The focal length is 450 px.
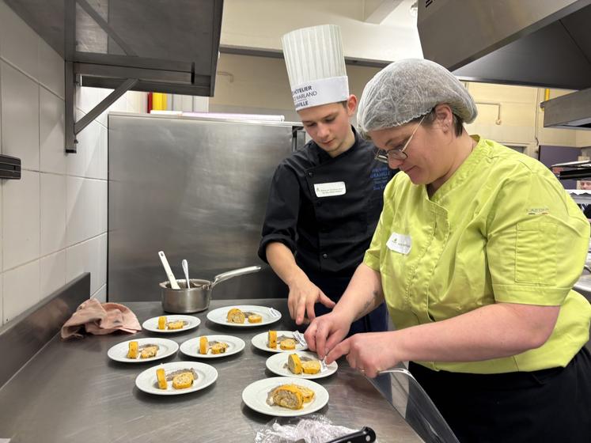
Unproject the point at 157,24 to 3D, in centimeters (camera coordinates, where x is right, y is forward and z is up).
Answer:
(-32, 102, 45)

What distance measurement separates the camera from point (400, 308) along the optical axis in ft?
3.50

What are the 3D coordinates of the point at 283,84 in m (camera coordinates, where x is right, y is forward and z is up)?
(-0.13, 4.80, 1.48)

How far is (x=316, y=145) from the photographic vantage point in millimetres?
1741

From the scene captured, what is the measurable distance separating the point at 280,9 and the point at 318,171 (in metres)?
2.69

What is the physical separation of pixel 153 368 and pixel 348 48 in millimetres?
3637

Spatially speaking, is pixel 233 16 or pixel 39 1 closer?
pixel 39 1

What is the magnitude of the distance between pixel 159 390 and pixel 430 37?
1.62 metres

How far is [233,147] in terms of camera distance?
1.98 metres

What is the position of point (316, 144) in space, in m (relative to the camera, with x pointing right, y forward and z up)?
(0.08, 1.74, 0.30)

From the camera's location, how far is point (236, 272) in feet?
4.78

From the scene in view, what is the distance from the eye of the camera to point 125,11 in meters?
0.95

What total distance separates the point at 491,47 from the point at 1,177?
4.68ft

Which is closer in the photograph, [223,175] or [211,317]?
[211,317]

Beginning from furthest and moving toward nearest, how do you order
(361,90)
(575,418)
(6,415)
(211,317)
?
(361,90), (211,317), (575,418), (6,415)

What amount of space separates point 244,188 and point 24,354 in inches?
45.2

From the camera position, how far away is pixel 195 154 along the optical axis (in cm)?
194

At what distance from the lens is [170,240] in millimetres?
1926

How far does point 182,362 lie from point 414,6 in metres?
3.59

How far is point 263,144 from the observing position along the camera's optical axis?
78.8 inches

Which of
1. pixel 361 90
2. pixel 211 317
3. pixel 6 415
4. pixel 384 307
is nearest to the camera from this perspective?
pixel 6 415

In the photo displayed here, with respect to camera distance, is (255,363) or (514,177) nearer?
(514,177)

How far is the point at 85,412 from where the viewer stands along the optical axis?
828mm
